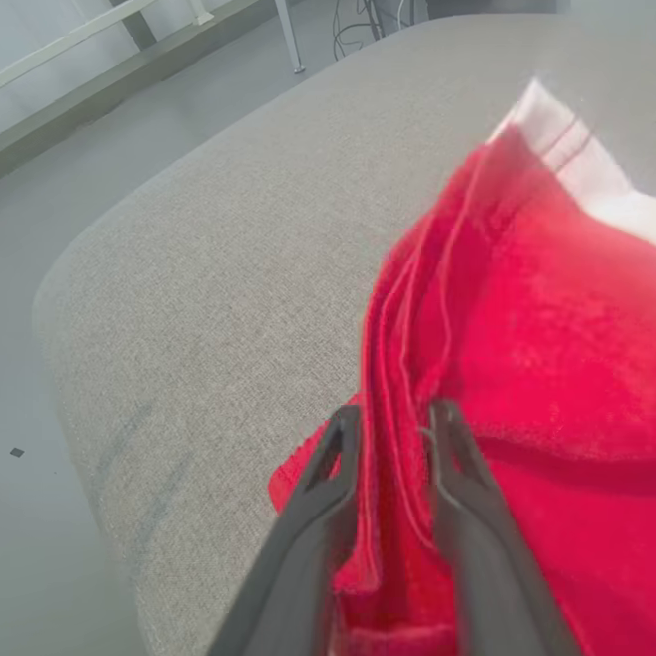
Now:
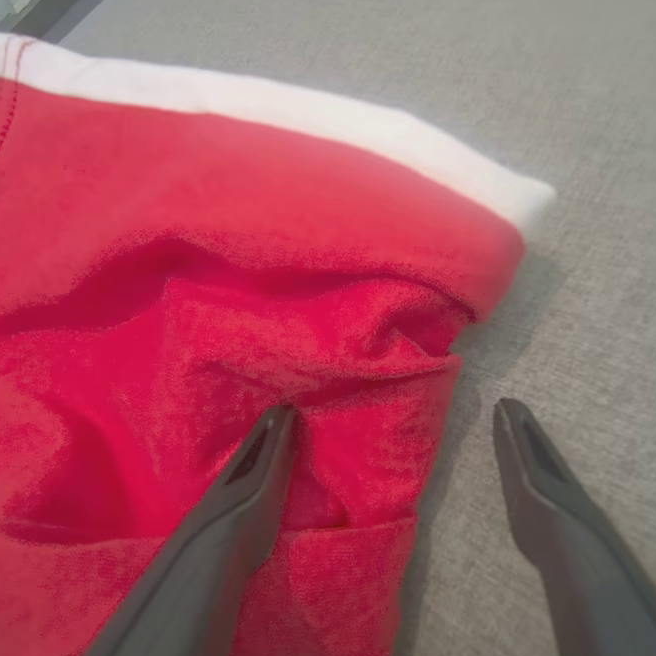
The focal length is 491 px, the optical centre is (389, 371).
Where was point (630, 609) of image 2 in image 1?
on the gripper
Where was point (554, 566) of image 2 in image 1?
on the gripper
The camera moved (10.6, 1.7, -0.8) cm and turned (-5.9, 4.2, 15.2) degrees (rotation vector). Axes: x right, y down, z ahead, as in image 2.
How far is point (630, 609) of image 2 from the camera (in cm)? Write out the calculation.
Same point in image 1: it moves with the camera, so can't triangulate
Depth ≈ 6.3 cm
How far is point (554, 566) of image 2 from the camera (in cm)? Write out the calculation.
Same point in image 1: it moves with the camera, so can't triangulate
Depth ≈ 7.6 cm
